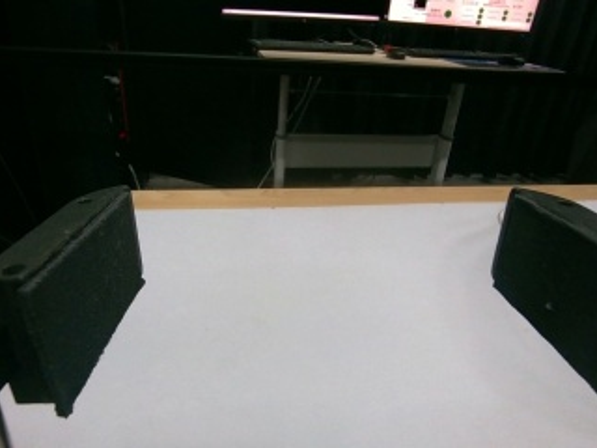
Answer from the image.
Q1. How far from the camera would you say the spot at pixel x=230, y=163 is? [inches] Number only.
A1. 78.2

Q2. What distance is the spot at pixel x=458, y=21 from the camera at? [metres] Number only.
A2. 1.632

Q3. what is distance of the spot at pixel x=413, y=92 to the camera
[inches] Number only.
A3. 85.7

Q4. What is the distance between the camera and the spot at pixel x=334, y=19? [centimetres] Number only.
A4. 156.3

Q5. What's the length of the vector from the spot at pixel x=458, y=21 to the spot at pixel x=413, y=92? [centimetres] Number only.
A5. 55.6

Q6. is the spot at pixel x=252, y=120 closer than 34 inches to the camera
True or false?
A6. false

